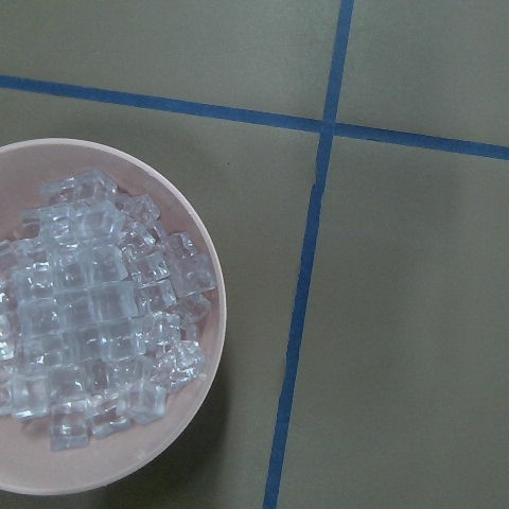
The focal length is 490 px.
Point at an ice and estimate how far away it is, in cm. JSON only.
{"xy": [68, 414], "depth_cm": 31.8}
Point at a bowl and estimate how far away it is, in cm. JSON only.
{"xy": [4, 453], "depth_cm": 29.9}
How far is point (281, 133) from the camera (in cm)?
38.0
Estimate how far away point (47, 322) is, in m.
0.317
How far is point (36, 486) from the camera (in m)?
0.273
